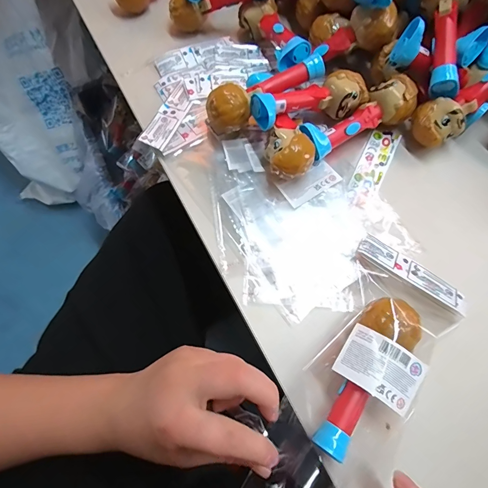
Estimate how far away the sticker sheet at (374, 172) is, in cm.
34.2
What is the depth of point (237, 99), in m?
0.323
